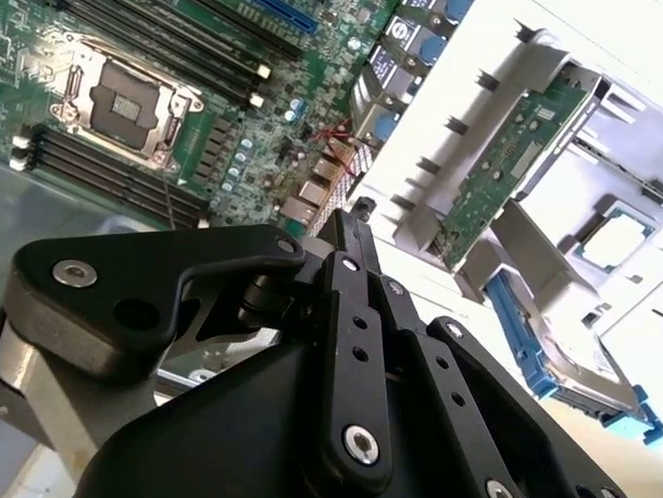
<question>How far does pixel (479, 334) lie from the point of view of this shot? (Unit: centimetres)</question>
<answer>46.9 centimeters from the camera.</answer>
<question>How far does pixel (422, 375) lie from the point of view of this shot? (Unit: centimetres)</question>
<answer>8.6 centimeters from the camera.</answer>
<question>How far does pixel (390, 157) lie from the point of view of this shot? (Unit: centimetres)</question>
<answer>18.8 centimeters from the camera.</answer>
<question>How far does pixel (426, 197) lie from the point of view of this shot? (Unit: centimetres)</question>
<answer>38.1 centimeters from the camera.</answer>
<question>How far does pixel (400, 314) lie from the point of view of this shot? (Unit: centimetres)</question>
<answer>11.1 centimeters from the camera.</answer>
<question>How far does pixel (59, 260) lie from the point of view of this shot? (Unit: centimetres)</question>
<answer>7.1 centimeters from the camera.</answer>
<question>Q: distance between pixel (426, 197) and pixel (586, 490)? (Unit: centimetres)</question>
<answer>~32.0 centimeters</answer>
